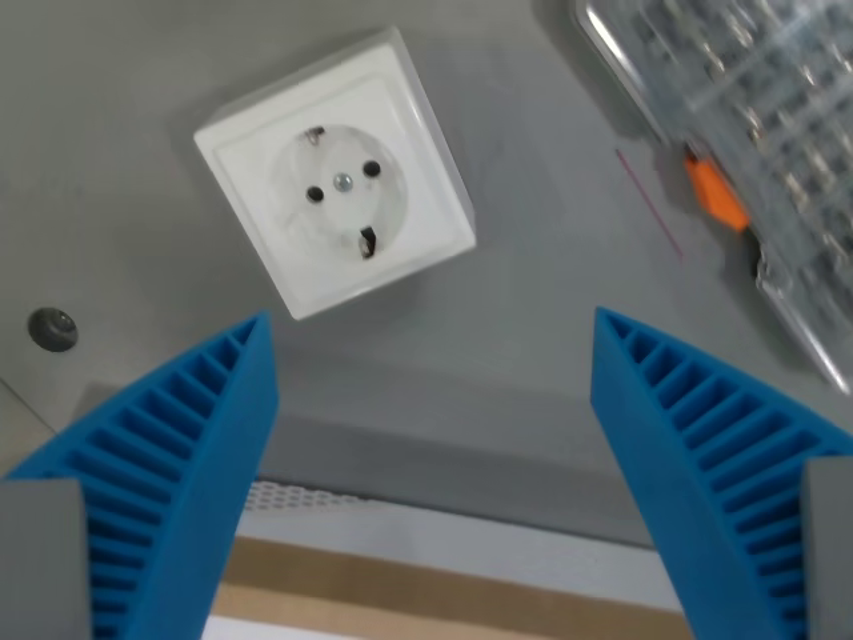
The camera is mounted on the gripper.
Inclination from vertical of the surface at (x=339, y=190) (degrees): 85
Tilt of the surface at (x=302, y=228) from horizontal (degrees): 62
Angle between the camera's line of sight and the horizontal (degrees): 67
